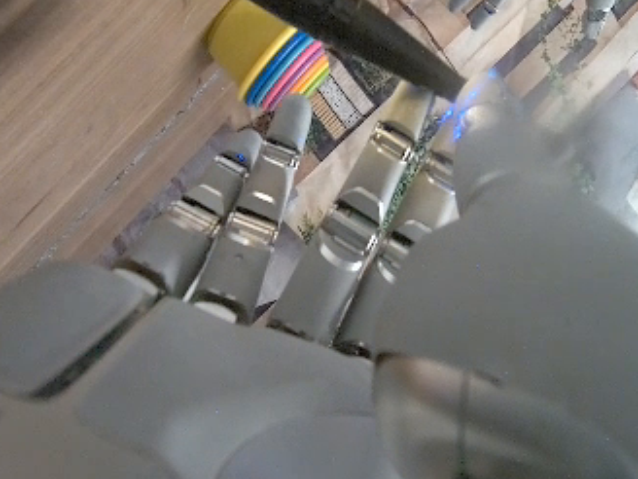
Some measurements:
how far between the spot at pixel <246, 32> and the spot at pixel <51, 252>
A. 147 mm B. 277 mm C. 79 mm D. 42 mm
B.

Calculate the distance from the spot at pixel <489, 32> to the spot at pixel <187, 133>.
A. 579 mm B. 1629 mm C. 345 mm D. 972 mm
A.

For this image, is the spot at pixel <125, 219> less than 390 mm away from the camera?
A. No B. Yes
A.

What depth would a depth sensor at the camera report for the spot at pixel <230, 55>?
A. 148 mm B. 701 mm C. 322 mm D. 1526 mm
C.

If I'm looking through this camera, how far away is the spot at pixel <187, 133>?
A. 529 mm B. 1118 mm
A.

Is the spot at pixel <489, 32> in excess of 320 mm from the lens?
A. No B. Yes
B.

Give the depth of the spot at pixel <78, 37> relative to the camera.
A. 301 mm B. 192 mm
B.

